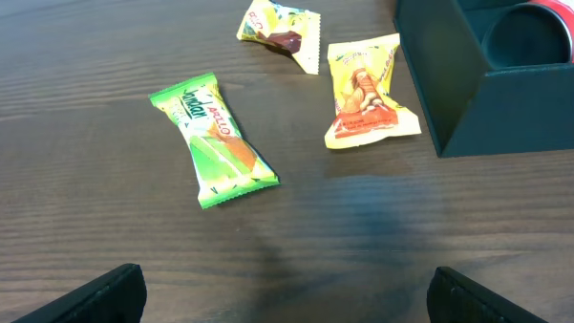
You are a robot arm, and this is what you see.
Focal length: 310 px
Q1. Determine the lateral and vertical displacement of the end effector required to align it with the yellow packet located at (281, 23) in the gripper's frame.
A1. To center the yellow packet located at (281, 23) on the tool axis, the gripper moves 0.2 cm left and 7.0 cm up.

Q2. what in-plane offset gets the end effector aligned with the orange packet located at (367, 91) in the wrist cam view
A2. 6.1 cm right and 2.6 cm up to line up with the orange packet located at (367, 91).

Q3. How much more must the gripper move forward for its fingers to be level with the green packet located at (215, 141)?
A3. 13.9 cm from the fingertips.

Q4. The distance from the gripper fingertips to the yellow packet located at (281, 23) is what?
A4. Around 26.3 cm to the yellow packet located at (281, 23).

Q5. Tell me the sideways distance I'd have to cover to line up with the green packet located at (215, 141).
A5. Should be 4.9 cm left.

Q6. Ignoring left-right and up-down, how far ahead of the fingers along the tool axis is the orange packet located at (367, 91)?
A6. Something like 15.7 cm.

